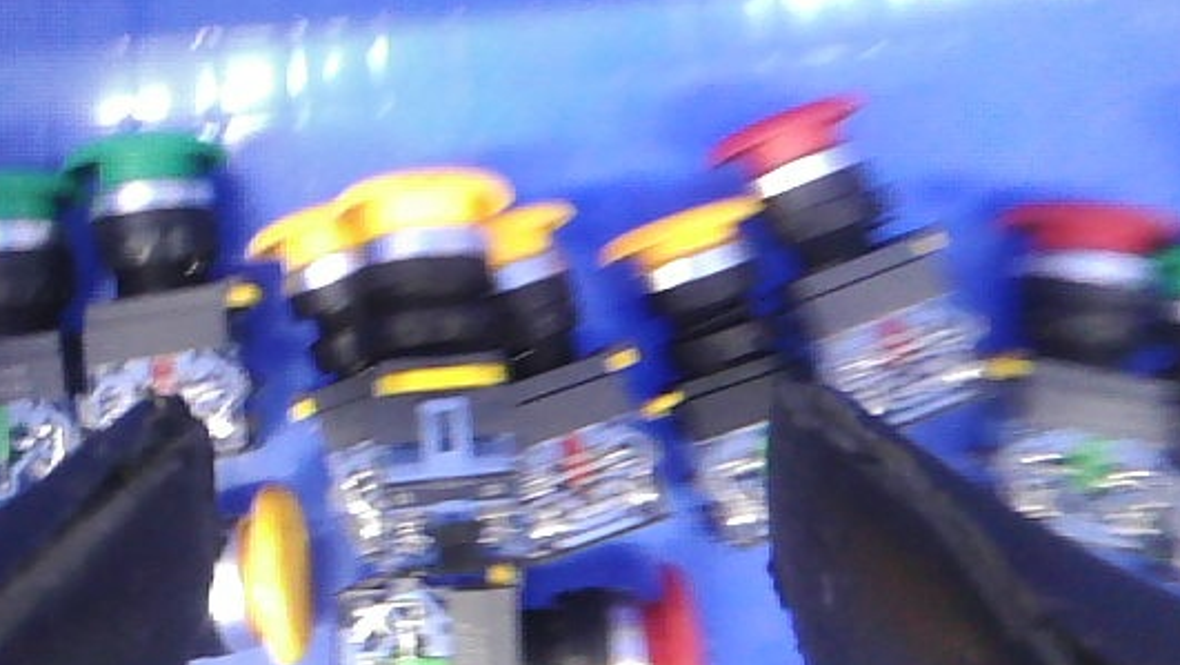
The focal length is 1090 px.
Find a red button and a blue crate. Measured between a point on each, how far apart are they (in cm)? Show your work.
Red button: at (670, 661), depth ≈ 22.9 cm
Blue crate: at (436, 18), depth ≈ 29.4 cm
Offset across the image ≈ 15.5 cm
Depth offset = 29.4 - 22.9 = 6.5 cm
Distance = √(offset across the image² + depth offset²) = √(15.5² + 6.5²) = 16.8 cm
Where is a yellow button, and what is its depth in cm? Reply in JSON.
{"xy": [276, 574], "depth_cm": 23.2}
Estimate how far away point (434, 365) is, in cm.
21.0
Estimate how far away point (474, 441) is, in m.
0.210
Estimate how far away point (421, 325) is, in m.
0.217
